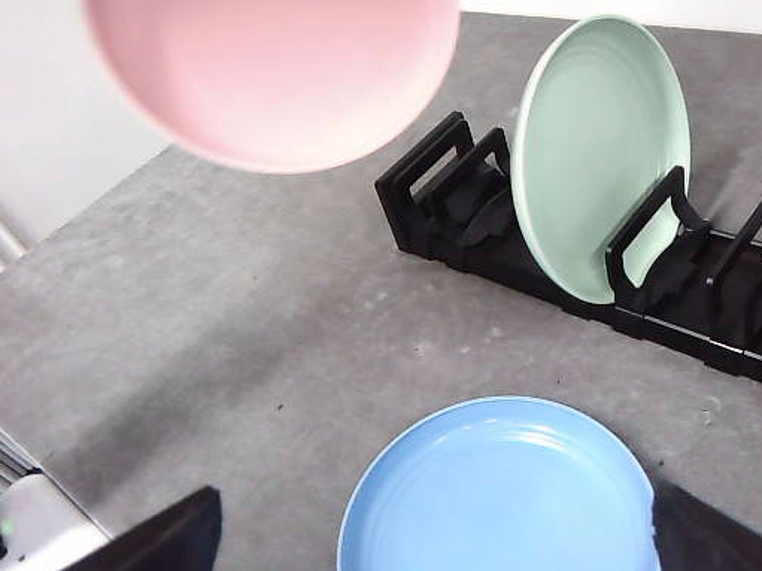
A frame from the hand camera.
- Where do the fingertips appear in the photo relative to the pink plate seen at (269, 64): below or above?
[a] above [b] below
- [b]
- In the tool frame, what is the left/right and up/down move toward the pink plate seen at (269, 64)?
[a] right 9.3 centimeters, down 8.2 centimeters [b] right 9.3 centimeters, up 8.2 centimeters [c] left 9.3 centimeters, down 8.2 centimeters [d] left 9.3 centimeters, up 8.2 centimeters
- [d]
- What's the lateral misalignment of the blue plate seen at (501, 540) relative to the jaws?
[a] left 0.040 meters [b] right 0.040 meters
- [b]
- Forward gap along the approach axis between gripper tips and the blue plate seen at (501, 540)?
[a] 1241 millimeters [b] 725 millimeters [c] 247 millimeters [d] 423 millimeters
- [c]
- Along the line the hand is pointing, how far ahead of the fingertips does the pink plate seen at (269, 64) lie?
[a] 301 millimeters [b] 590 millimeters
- [a]
